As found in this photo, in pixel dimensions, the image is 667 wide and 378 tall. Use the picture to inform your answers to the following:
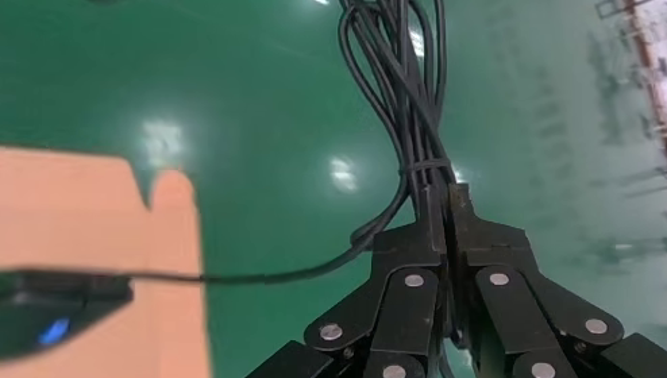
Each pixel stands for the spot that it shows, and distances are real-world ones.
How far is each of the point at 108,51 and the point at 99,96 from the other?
5.7 cm

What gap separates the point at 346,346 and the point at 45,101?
0.59 m

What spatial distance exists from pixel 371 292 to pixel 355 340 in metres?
0.01

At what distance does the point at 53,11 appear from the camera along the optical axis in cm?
63.9

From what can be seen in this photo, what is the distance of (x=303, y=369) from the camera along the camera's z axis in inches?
3.64

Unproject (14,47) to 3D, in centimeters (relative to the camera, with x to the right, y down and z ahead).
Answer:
(-29.8, -13.3, 59.8)

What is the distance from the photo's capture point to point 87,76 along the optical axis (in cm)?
64.7

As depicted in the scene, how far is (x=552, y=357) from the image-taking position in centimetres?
8.7

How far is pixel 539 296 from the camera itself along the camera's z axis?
0.342 feet

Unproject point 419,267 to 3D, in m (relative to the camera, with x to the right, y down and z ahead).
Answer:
(0.018, 0.016, 0.119)

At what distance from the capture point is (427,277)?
4.52 inches

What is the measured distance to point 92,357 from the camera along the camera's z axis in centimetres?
51.8

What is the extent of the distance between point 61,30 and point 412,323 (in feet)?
2.10

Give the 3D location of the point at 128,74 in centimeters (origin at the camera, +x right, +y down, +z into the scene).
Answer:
(-22.3, -12.6, 68.7)

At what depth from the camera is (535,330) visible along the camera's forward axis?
0.09m

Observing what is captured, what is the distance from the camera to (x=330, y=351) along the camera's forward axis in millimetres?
97
